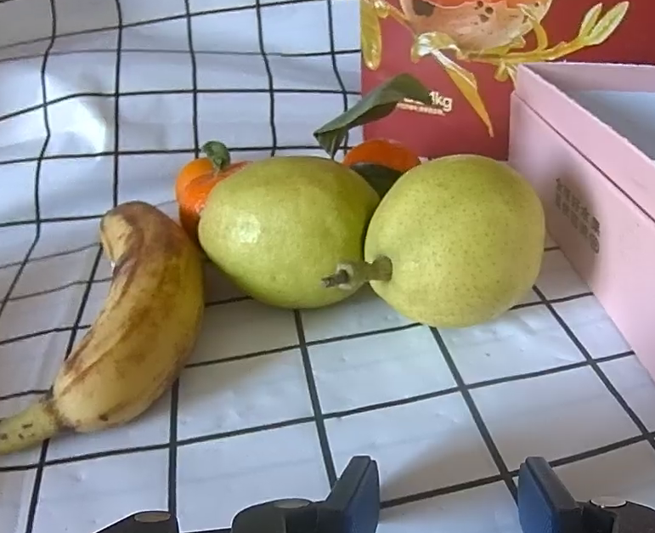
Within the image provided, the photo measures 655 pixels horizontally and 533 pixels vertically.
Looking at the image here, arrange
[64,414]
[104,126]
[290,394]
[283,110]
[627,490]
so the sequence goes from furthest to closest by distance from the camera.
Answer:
[283,110]
[104,126]
[290,394]
[64,414]
[627,490]

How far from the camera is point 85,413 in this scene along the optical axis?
18.8cm

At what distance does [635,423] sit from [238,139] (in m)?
0.276

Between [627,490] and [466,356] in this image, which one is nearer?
[627,490]

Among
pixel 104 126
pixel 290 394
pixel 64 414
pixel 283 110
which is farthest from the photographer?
pixel 283 110

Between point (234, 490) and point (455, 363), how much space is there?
8.7cm

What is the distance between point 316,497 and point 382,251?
8.3 centimetres

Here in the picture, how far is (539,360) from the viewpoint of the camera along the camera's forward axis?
0.208 metres

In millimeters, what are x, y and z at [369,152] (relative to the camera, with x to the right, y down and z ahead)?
(18, -50, 274)

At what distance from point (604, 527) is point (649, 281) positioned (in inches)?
4.89

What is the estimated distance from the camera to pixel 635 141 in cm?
32.5

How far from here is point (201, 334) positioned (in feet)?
0.801

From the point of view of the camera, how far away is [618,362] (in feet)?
0.662

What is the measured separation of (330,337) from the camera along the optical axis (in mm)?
234

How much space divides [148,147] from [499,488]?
0.904 feet

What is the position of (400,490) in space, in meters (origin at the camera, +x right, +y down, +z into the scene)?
(0.019, 0.062, 0.168)

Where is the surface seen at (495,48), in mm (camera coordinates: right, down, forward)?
(88, -121, 327)

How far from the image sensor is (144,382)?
197 millimetres

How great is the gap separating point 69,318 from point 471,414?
0.581ft

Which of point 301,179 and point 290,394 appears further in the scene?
point 301,179

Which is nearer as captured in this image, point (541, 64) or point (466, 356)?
point (466, 356)

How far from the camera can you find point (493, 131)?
1.148 ft

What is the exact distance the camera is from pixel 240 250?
0.224 m
